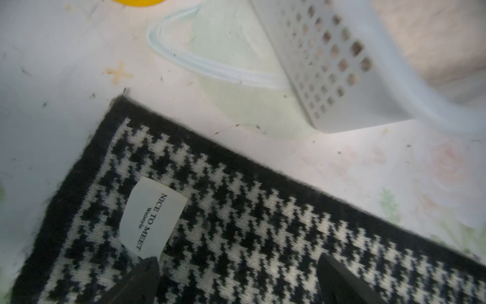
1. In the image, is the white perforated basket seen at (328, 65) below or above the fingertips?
Above.
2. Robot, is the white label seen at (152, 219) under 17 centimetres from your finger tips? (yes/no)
Yes.
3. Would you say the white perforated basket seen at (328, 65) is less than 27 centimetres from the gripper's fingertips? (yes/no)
Yes.
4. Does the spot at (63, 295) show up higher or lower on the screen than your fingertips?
Lower.
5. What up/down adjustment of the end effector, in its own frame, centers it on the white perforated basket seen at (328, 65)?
8.9 centimetres up.
